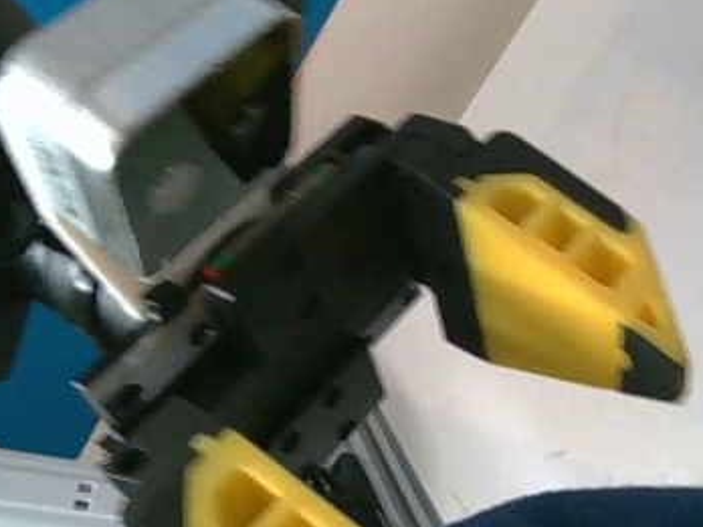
Input: I need the depth offset of the point at 681,477 relative to the point at 271,19, please. (Unit: cm) Just the number.
Output: 25.2
Input: Of the point at 328,160 and the point at 118,388, which lies nearer to the camera?
Output: point at 118,388
Input: what depth is the point at 398,188 at
(Unit: cm) Just the number.
Output: 19.5
Input: I'd like the distance from the camera to the point at 441,475. (Unit: cm) Just the number.
Output: 53.3
